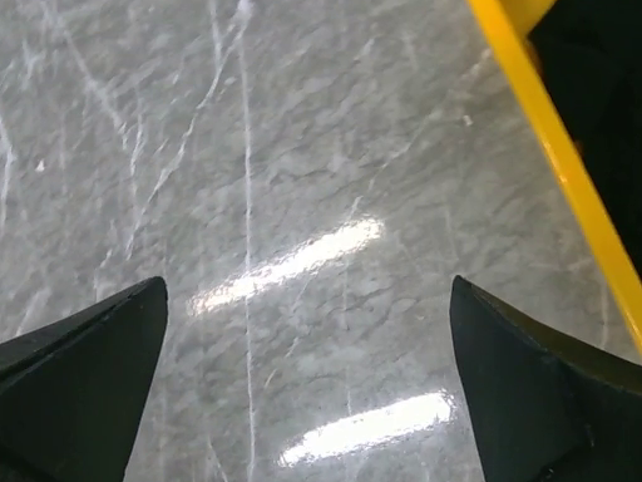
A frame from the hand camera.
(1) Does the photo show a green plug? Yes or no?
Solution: No.
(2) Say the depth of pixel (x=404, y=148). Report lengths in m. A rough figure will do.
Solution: 0.32 m.
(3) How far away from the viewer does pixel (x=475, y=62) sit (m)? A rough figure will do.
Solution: 0.30 m.
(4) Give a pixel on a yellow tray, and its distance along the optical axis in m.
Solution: (x=539, y=122), 0.23 m
